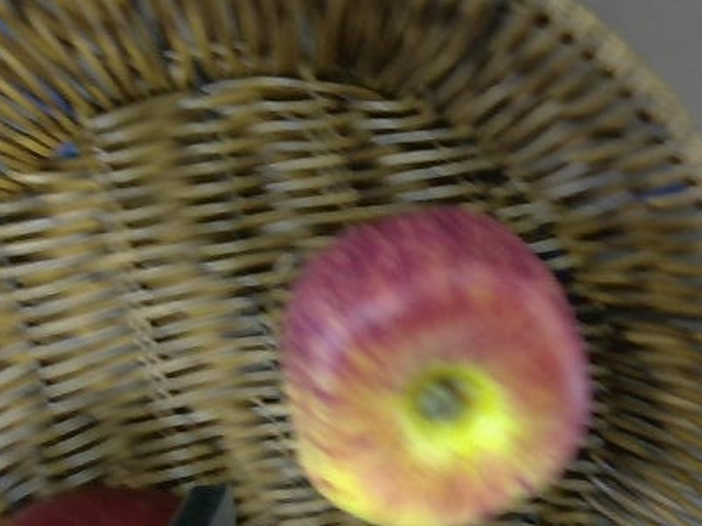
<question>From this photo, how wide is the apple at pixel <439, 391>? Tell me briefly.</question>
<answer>Just about 2.4 inches.</answer>
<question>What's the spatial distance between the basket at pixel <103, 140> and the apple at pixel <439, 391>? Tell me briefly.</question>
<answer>Around 4.5 inches, point to point.</answer>
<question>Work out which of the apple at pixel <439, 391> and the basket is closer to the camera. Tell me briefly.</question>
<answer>The apple sits closer.</answer>
